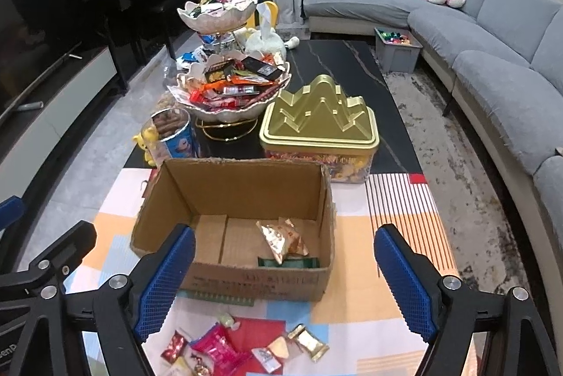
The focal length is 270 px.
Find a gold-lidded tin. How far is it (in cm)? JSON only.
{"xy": [320, 121], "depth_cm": 44.0}
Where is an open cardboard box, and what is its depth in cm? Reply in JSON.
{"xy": [255, 281], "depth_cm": 28.0}
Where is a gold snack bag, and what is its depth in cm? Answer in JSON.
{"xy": [281, 237], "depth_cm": 37.3}
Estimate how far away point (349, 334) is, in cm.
31.2
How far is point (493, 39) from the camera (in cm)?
120.3
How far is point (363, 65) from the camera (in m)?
0.866
